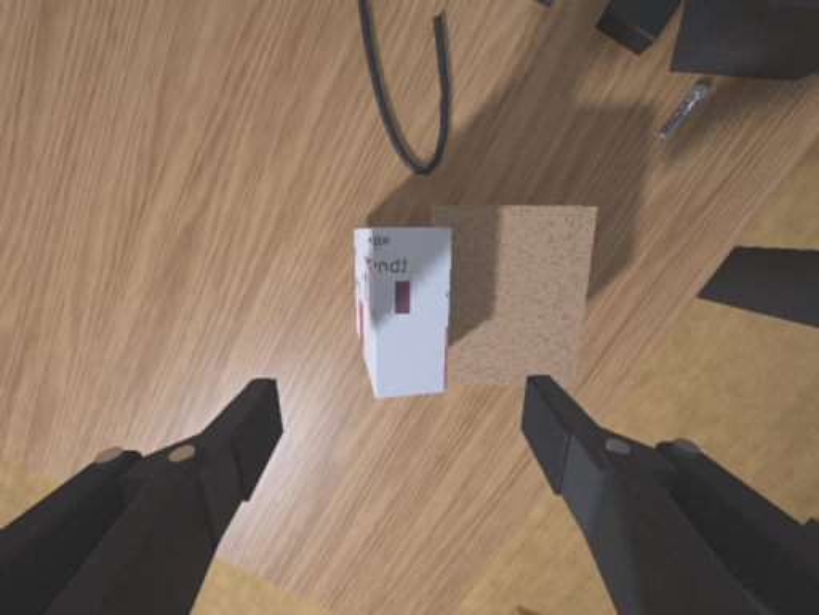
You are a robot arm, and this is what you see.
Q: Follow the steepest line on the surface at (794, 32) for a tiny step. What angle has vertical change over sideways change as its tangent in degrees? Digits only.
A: 90
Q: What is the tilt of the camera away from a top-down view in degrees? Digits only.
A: 13
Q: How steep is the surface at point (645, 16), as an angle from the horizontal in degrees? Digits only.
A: 0
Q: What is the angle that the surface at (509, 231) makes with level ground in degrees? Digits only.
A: 0
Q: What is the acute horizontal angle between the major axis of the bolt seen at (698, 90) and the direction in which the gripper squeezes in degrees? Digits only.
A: 54
